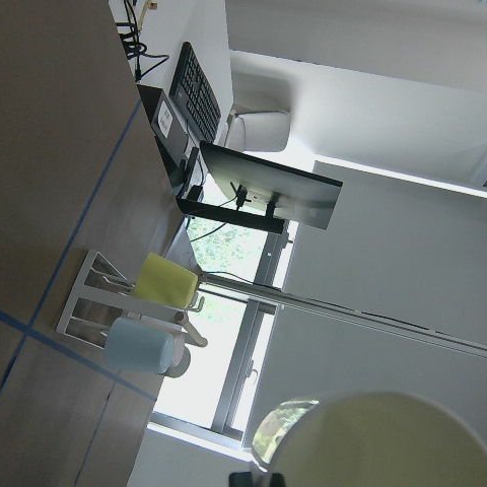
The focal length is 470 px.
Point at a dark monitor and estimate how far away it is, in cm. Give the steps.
Pixel: (301, 197)
Opposite edges: (209, 170), (333, 207)
Size in pixels = √((333 − 209)² + (207 − 170)²) = 129 px
Real size ≈ 31.2 cm
Distance = focal length × real size / size in pixels = 470 × 31.2 / 129 = 113.7 cm
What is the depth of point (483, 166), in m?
2.406
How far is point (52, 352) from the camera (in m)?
0.685
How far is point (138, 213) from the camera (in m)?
0.870
